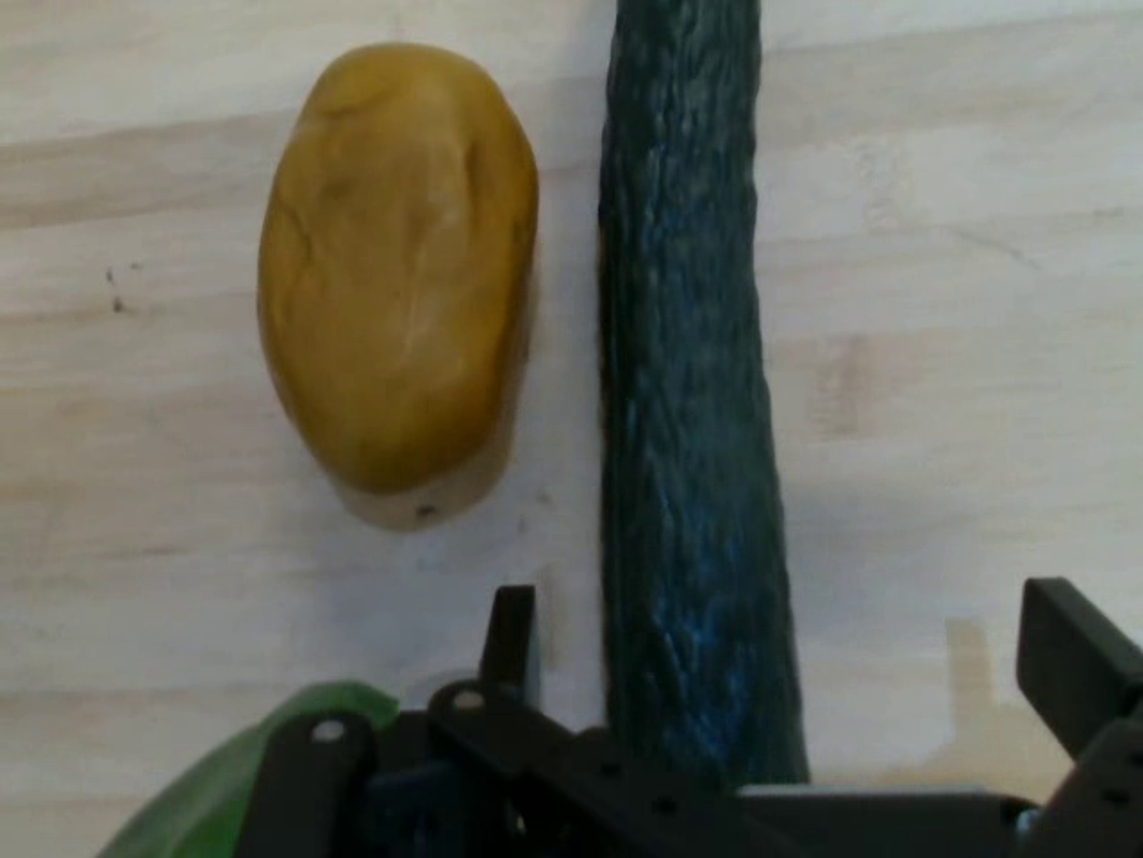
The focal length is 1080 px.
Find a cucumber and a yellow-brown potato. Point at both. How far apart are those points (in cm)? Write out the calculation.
Cucumber: pixel (690, 412), depth ~ 21.0 cm
Yellow-brown potato: pixel (397, 269), depth ~ 20.4 cm
Difference in the image plane ~ 6.2 cm
Depth difference = 21.0 - 20.4 = 0.6 cm
Straight-line distance = sqrt(difference in the image plane**2 + depth difference**2) = sqrt(6.2**2 + 0.6**2) = 6.2 cm
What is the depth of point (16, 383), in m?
0.275
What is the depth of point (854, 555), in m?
0.234
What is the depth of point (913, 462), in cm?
23.6
